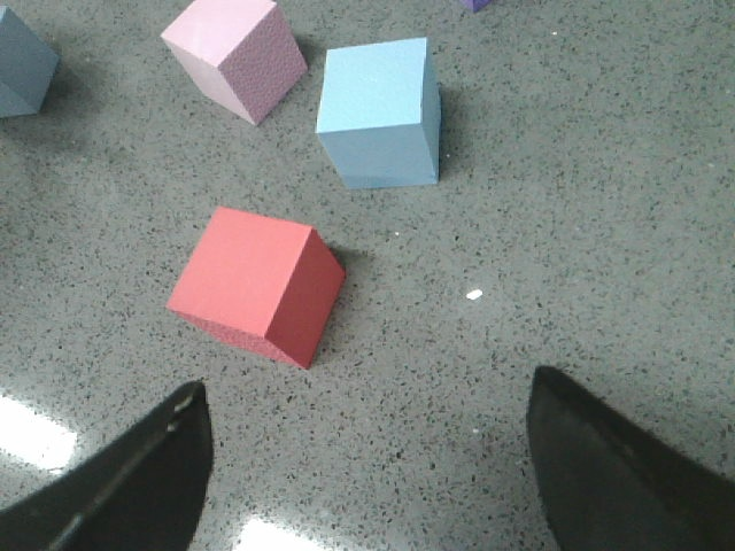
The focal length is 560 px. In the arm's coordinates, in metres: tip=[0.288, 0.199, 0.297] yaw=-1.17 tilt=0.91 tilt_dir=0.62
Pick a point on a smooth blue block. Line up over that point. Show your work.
Smooth blue block: pixel (379, 119)
Spot straight below the gripper: (482, 511)
Gap right in the picture ≈ -0.025 m
Gap up in the picture ≈ 0.187 m
Picture right, in the arm's axes = (cos(yaw), sin(yaw)) = (cos(-1.17), sin(-1.17)) = (0.390, -0.921)
Picture up, in the arm's axes = (-sin(yaw), cos(yaw)) = (0.921, 0.390)
Move = gap right * picture right + gap up * picture up = -0.025 * (0.390, -0.921) + 0.187 * (0.921, 0.390) = (0.162, 0.096) m
Goal = tip + move = (0.288, 0.199) + (0.162, 0.096) = (0.450, 0.295) m
Distance to move = sqrt(0.162^2 + 0.096^2) = 0.188 m
Lined up before the move (within 0.02 m)? 0.188 >= 0.02, so no
